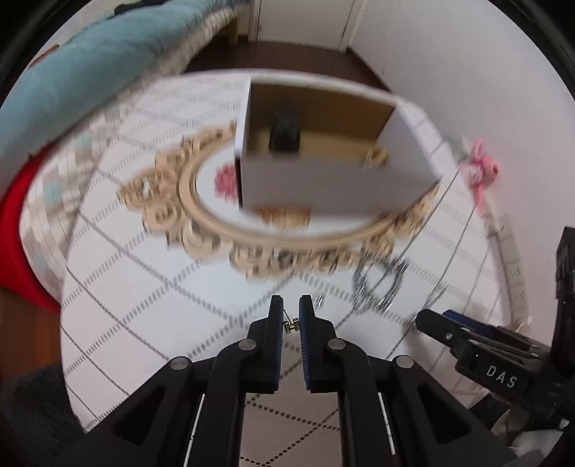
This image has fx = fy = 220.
Input: I'm wondering how far the surface at <325, 353> is from the surface at <127, 153>. In centimetres, please.
Output: Straight line: 29.8 centimeters.
Input: I'm wondering how far the surface at <238, 70> is from the surface at <148, 322>. In centimetres, please.
Output: Straight line: 152.0 centimeters.
Input: I'm wondering how far the surface at <453, 217> is from the surface at <335, 245>. In centimetres, please.
Output: Straight line: 19.8 centimeters.
Input: i need the depth for the surface at <335, 245>
In centimetres, please.
Output: Somewhere near 20.0 centimeters.
Input: What's the depth to the surface at <453, 217>? In centimetres, please.
Output: 24.6 centimeters or so.
Input: Say which is nearer to the lens: the surface at <325, 353> or the surface at <148, 322>.
Output: The surface at <325, 353>.
Input: In terms of distance to the camera, which is greater: the surface at <127, 153> or the surface at <394, 331>?
Output: The surface at <127, 153> is further away.
